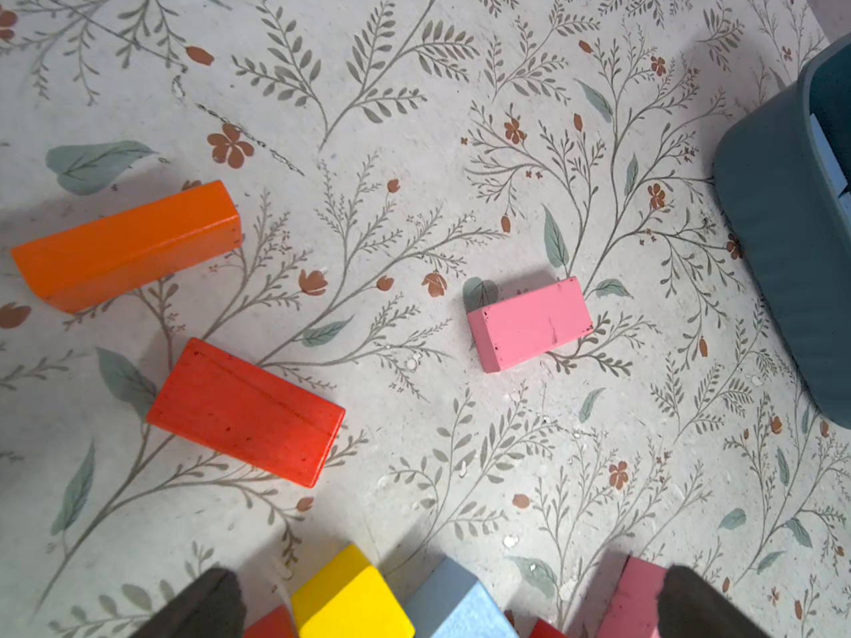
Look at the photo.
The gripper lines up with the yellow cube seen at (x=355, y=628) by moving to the left.
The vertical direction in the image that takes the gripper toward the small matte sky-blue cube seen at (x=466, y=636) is down.
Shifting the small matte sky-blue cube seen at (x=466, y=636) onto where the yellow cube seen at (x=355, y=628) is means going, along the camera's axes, 38 millimetres left, 12 millimetres up and 14 millimetres back.
